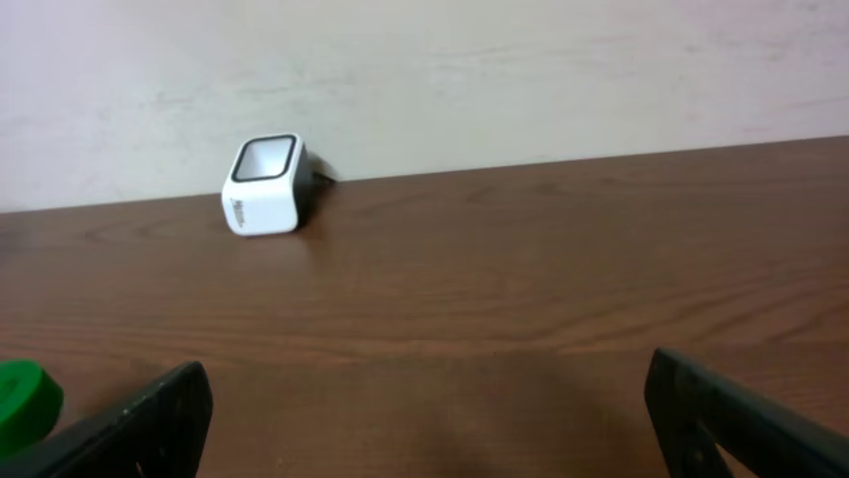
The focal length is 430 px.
side offset from the gripper to the white cube scanner (centimetres; positive means right) ... -17.2
remaining end effector advance to the white cube scanner (centimetres) ... 37.7
